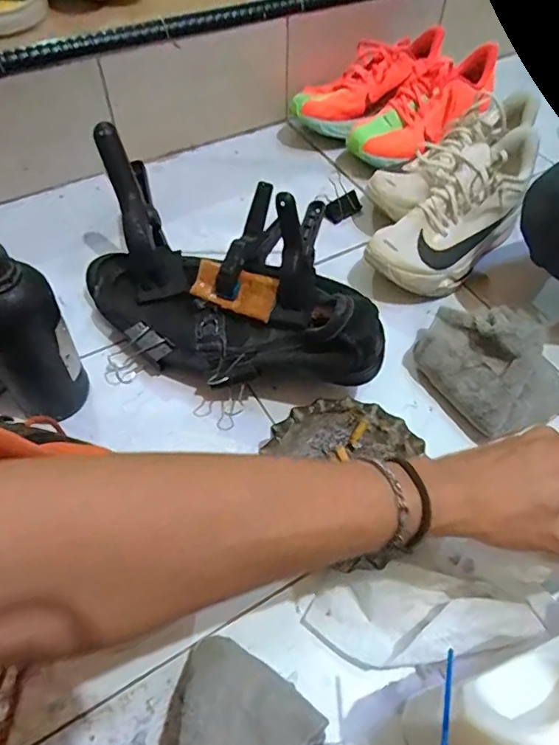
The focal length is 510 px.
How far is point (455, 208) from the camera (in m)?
0.55
